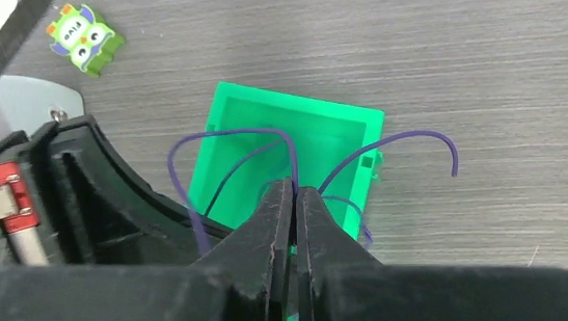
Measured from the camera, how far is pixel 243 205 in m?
0.381

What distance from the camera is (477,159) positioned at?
34.5cm

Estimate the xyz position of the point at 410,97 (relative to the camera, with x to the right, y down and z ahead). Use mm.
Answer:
(105, -52, 365)

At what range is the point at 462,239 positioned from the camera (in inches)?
13.36

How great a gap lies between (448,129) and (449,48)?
0.069m

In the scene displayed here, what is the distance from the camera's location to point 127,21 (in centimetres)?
44.3

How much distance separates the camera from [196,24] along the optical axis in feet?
1.391

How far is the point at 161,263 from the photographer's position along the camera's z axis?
16.8 centimetres

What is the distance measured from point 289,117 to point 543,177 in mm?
198

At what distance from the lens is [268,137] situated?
1.228ft

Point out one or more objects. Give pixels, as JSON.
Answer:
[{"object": "bin", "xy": [329, 126]}]

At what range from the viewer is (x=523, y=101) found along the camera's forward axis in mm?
342

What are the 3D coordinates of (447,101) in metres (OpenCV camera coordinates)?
(0.132, -0.048, 0.357)

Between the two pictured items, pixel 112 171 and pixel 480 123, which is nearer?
pixel 112 171

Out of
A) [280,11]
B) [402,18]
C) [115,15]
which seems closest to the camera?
[402,18]

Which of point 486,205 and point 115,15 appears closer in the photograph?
point 486,205

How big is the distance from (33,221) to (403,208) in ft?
0.912

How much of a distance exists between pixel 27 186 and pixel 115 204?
0.027 metres
